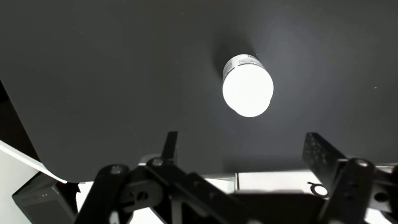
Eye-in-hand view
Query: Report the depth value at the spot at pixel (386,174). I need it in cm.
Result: 11.4
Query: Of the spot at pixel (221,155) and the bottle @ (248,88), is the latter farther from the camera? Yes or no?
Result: No
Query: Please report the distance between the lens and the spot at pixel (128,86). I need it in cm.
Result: 35.0
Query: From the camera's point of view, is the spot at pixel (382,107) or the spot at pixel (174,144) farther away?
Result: spot at pixel (382,107)
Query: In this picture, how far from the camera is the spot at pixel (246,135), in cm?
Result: 36.7
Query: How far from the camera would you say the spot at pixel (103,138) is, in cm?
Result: 39.3
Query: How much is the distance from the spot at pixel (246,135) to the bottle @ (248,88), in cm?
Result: 13.9
